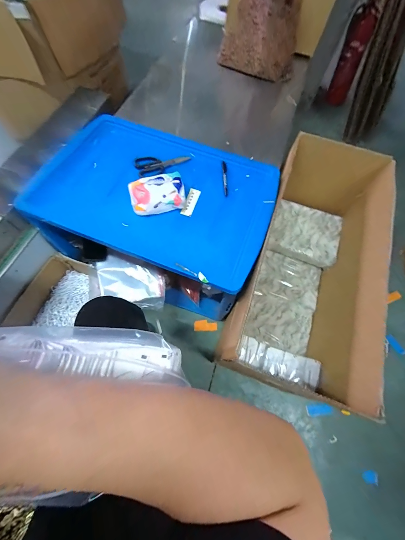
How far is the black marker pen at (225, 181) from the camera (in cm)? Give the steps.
Edges: (223, 160), (226, 197)
Real size across the line of sight ≈ 10.8 cm
Apparent size = √((226 − 223)² + (197 − 160)²) = 37 px
Focal length ≈ 230 px
Depth = focal length × real size / apparent size = 230 × 10.8 / 37 = 67.1 cm
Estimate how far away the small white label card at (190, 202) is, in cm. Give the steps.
Edges: (196, 189), (185, 216)
Real size across the line of sight ≈ 8.1 cm
Apparent size = √((196 − 185)² + (216 − 189)²) = 29 px
Depth = focal length × real size / apparent size = 230 × 8.1 / 29 = 64.2 cm
